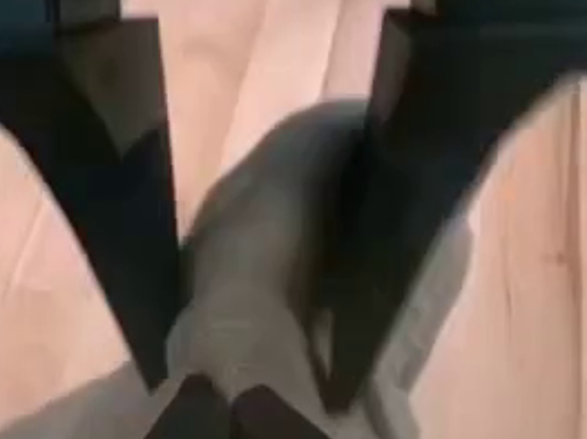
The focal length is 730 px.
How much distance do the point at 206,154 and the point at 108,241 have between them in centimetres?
29.8

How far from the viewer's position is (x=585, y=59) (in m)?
0.098

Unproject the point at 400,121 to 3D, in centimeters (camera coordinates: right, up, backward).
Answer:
(1.5, 1.4, -11.0)

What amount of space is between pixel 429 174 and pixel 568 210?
0.989 ft

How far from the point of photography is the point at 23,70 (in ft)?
0.323

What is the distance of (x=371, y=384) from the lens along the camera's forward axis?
133 mm

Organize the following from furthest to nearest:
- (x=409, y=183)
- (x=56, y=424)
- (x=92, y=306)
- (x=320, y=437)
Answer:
(x=92, y=306)
(x=56, y=424)
(x=409, y=183)
(x=320, y=437)

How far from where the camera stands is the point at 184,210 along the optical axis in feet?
1.286

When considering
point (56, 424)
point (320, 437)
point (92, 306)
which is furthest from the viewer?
point (92, 306)

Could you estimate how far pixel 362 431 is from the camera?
13.5 cm

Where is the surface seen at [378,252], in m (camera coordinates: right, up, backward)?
(0.013, -0.006, -0.122)

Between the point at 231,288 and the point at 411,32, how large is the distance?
47 millimetres

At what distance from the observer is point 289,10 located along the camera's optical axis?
48.5cm

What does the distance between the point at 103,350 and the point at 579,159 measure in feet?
0.869

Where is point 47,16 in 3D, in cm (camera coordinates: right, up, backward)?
(-3.5, 2.9, -10.1)

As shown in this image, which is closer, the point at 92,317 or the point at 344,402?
the point at 344,402

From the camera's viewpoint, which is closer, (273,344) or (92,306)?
(273,344)

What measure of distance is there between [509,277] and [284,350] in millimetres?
273

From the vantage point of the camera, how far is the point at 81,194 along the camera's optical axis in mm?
116

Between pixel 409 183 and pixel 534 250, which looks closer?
pixel 409 183

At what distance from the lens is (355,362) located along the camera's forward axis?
0.420 ft

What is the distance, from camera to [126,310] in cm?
12.5

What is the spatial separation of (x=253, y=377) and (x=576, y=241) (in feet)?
1.003
